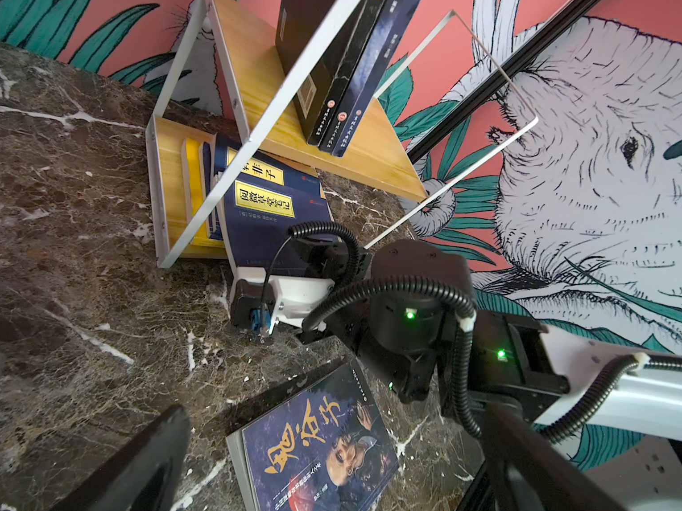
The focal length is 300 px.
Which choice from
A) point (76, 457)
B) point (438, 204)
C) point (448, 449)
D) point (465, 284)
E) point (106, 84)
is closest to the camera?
point (465, 284)

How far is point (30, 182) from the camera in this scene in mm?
292

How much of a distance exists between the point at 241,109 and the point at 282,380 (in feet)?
0.971

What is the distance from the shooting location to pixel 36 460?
8.56 inches

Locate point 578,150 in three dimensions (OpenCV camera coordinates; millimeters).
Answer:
(544, -227, 702)

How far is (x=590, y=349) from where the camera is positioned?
241 mm

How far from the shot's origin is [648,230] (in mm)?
632

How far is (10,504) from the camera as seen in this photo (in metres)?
0.202

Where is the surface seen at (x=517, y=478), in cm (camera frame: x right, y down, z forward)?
(4.7, 5.6, 8.4)

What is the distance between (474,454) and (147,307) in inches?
23.75

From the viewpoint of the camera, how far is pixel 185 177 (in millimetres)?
367

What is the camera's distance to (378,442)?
1.378 ft

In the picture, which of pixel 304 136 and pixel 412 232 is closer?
pixel 304 136

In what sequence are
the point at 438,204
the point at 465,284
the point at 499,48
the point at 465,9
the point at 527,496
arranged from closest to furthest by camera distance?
the point at 527,496
the point at 465,284
the point at 465,9
the point at 499,48
the point at 438,204

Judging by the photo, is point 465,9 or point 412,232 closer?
point 465,9

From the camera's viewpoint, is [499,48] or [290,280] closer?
[290,280]

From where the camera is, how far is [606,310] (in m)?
0.678

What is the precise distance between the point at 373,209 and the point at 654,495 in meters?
0.616

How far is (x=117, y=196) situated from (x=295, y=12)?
0.907 feet

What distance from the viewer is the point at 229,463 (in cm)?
30.1

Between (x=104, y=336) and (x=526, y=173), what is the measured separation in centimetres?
88.8

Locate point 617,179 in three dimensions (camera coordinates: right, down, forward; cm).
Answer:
(59.2, -15.4, 66.0)

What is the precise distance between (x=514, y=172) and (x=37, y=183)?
0.914 metres
